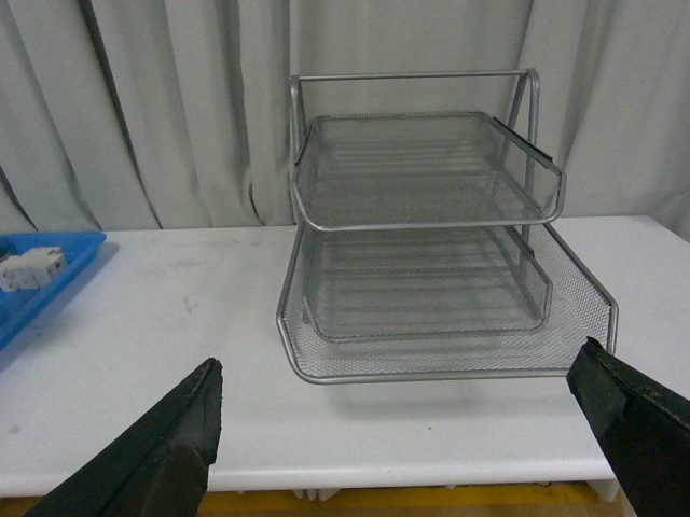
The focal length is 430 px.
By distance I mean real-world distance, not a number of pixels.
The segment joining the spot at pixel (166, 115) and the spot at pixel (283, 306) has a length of 0.460 m.
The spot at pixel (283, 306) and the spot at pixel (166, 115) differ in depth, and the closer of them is the spot at pixel (283, 306).
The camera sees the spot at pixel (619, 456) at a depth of 0.085 m.
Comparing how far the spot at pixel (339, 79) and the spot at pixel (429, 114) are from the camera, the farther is the spot at pixel (429, 114).
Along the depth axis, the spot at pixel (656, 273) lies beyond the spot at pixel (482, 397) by 0.180 m.
